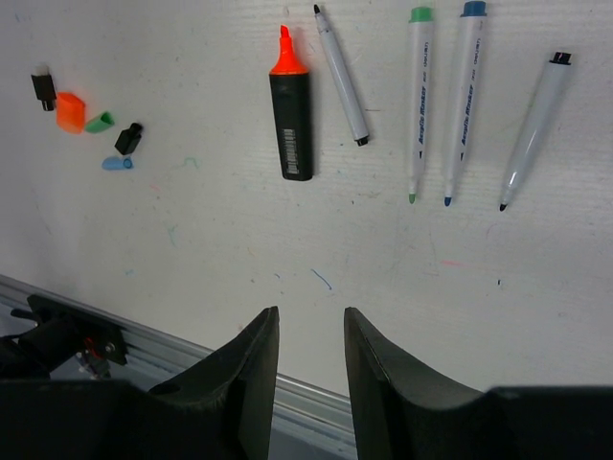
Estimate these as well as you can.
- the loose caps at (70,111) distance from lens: 35.1 centimeters.
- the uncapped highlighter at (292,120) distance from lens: 25.1 centimeters.
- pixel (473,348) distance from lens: 28.5 centimeters.
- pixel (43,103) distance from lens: 36.4 centimeters.
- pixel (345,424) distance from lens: 39.0 centimeters.
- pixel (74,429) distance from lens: 3.5 centimeters.
